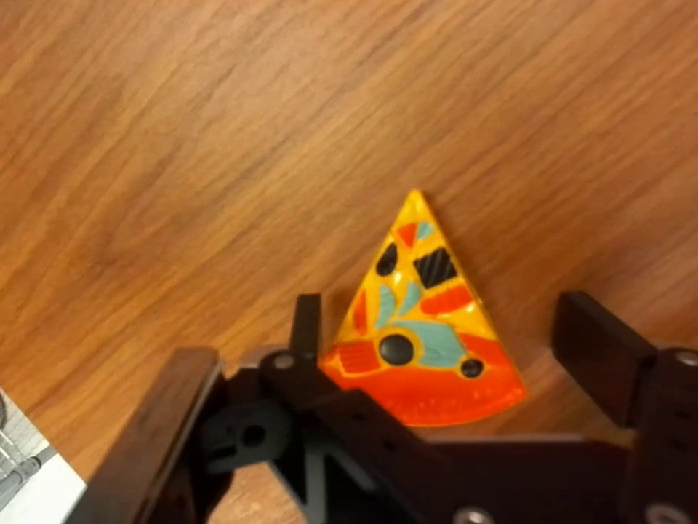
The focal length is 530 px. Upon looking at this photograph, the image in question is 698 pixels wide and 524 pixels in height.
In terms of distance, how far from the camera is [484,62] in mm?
154

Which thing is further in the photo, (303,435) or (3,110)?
(3,110)

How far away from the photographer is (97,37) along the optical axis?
177 millimetres

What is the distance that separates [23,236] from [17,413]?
1.090 metres

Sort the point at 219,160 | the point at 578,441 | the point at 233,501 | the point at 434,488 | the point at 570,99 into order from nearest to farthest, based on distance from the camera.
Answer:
the point at 434,488 < the point at 578,441 < the point at 570,99 < the point at 219,160 < the point at 233,501

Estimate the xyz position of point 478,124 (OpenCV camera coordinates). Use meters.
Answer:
(0.038, -0.041, 0.158)

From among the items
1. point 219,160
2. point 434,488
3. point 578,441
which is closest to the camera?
point 434,488

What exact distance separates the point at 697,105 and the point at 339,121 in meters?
0.100

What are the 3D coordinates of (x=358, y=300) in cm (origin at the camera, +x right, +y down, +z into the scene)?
(0.3, 1.2, 16.7)

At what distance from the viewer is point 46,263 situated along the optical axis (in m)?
0.197

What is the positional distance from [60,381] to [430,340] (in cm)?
14.5

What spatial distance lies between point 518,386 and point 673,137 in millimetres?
83

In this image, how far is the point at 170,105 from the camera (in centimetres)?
17.6

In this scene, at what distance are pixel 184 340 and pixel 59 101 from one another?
93 mm

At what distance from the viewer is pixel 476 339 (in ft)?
0.525

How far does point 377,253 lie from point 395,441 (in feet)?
0.291

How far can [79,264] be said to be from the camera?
194 mm

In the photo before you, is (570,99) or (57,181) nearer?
(570,99)

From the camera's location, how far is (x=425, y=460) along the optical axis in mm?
83

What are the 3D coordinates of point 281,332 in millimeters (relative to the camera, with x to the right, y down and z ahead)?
(-23, 24, 184)

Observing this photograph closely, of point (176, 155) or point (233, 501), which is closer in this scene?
point (176, 155)

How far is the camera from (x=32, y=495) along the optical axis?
112.4 centimetres

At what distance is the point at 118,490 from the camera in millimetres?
83
